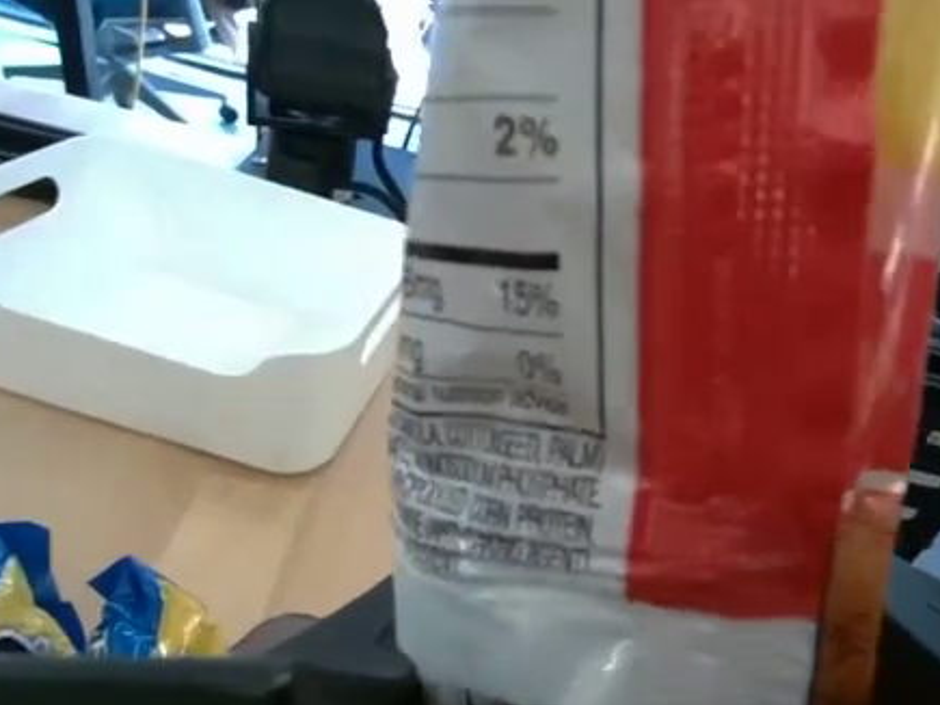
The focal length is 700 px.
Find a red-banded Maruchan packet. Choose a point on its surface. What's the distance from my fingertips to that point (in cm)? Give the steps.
Where the fingertips would meet: at (635, 515), depth ≈ 11.0 cm
Red-banded Maruchan packet: at (686, 145), depth ≈ 5.2 cm
Ahead = object depth - fingertip depth = 5.2 - 11.0 = -5.8 cm
Right of the fingertips ≈ -0.1 cm
Down from the fingertips ≈ -3.7 cm
Distance = sqrt(ahead^2 + right^2 + down^2) = sqrt((-5.8)^2 + (-0.1)^2 + (-3.7)^2) = 6.9 cm
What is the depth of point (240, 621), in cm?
27.7
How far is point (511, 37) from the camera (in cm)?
5.2
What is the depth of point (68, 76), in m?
1.798
